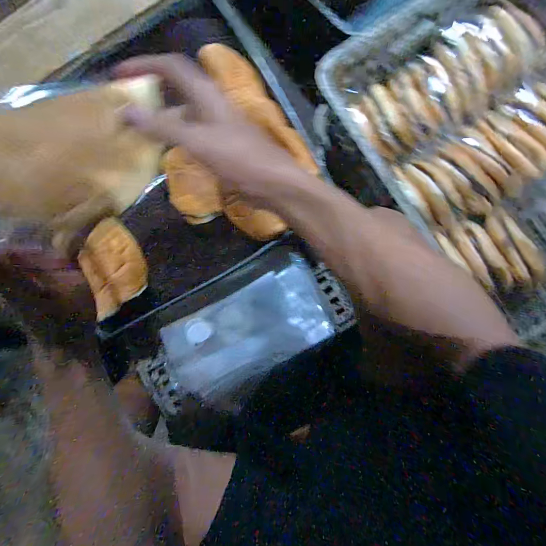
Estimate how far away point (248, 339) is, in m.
0.50
